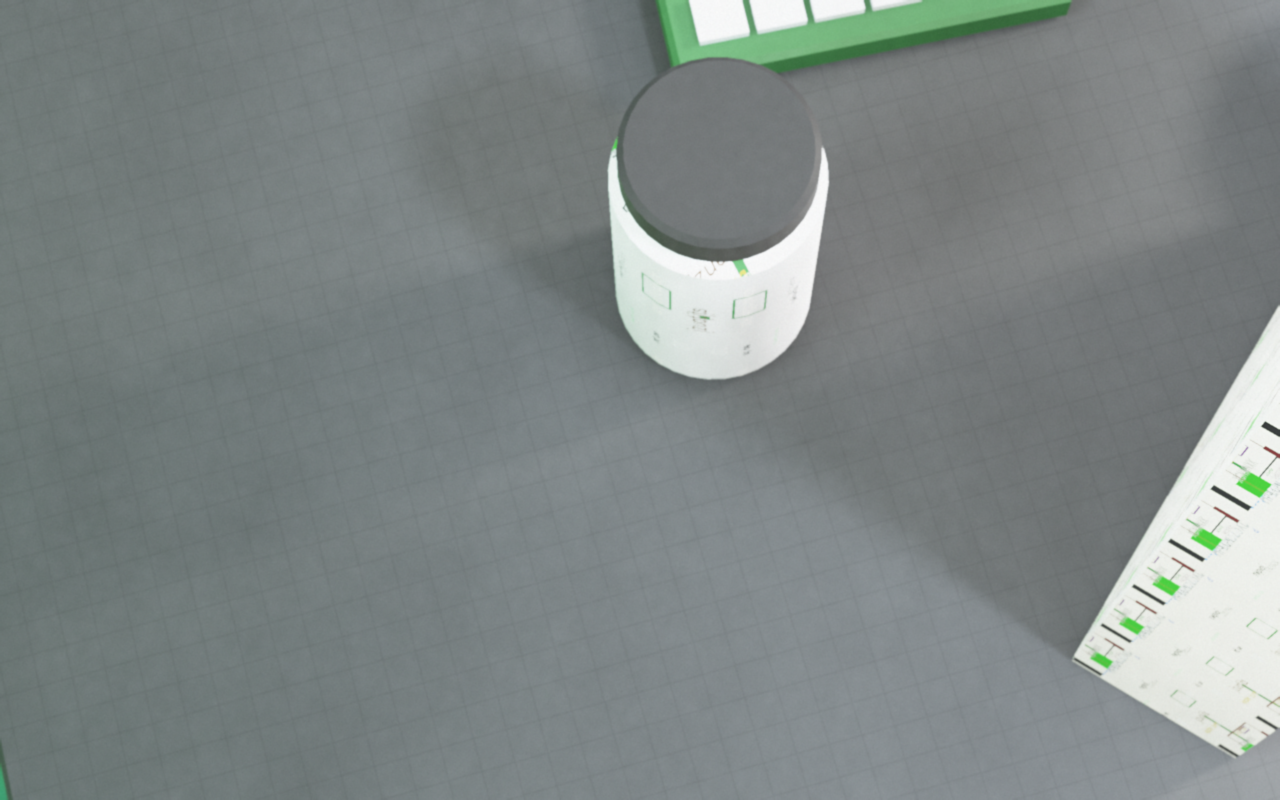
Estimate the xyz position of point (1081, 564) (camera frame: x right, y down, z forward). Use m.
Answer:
(0.135, 0.050, 0.761)

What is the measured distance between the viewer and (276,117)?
0.81m

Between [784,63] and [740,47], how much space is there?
1.6cm

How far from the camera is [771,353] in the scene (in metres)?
0.77

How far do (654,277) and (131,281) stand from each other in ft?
0.62

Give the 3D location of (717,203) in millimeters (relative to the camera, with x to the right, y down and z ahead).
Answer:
(21, -53, 671)

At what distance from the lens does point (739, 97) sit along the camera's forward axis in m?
0.68

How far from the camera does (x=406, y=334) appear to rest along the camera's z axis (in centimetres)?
78.6

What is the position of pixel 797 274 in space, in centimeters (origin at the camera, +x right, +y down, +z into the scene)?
(4.5, -3.6, 71.3)

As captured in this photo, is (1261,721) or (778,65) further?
(778,65)

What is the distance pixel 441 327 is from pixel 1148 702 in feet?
0.81

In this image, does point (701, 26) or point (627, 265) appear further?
point (701, 26)

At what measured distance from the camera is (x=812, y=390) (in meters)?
0.78

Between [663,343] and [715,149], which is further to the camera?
[663,343]

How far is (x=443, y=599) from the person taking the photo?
2.497 feet

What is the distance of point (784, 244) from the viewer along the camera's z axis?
2.250 feet

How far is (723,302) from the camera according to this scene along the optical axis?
705 mm

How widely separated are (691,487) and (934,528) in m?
0.08

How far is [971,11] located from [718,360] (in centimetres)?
14.7

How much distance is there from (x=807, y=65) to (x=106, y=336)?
0.790 feet

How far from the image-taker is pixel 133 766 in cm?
74.8
